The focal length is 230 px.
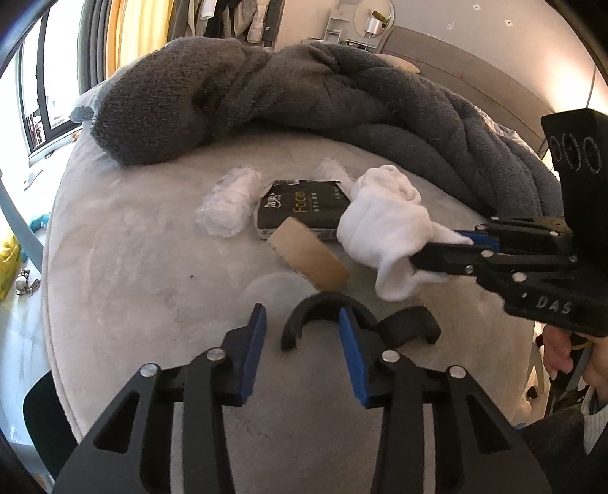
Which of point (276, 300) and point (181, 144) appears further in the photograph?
point (181, 144)

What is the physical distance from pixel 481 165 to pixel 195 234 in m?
0.398

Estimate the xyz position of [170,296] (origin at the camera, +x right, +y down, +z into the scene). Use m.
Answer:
(-0.075, 0.026, 0.117)

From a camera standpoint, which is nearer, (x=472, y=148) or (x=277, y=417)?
(x=277, y=417)

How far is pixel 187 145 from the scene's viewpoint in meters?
0.217

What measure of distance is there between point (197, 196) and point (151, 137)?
86mm

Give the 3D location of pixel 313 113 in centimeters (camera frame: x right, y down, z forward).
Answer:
(1.5, -19.0, 27.9)

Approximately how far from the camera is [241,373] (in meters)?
0.070

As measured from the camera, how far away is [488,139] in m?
0.256

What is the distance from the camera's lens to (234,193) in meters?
0.153

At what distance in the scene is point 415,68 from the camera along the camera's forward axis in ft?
3.669

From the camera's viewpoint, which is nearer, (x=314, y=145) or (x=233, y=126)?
(x=233, y=126)

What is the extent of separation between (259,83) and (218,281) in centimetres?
21.2

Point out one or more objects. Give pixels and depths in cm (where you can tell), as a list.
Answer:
- tan cardboard tape ring (310,258)
- heaped grey blanket (266,95): 21.1 cm
- pale grey bed (133,266): 12.2 cm

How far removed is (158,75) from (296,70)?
163 mm

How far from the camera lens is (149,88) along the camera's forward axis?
0.134 meters

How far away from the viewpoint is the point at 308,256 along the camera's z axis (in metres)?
0.118

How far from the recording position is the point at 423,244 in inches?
4.76
